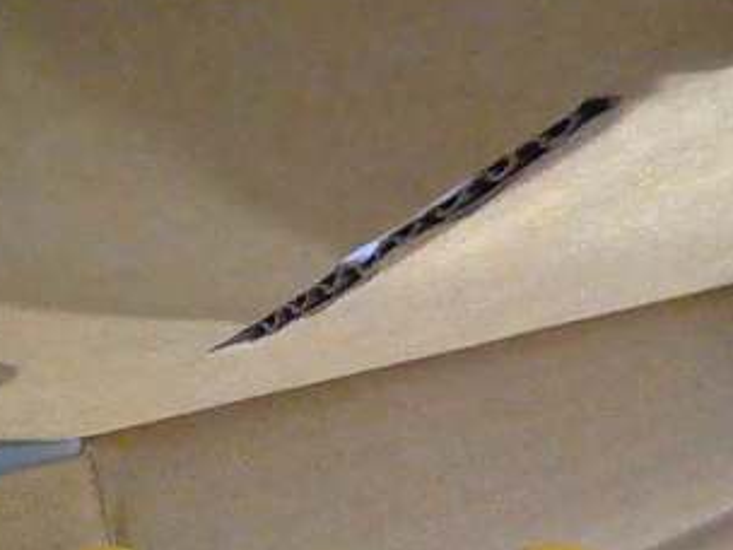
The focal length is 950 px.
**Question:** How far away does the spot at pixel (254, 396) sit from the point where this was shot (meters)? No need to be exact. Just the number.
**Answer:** 0.16

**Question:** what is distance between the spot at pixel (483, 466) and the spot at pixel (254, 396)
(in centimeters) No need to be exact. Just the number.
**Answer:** 5

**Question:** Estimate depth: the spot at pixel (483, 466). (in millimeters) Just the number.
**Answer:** 185

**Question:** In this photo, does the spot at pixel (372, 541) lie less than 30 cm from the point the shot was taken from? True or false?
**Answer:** True

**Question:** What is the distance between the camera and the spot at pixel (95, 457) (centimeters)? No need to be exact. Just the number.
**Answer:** 15

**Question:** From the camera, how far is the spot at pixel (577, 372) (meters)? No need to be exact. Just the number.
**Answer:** 0.21

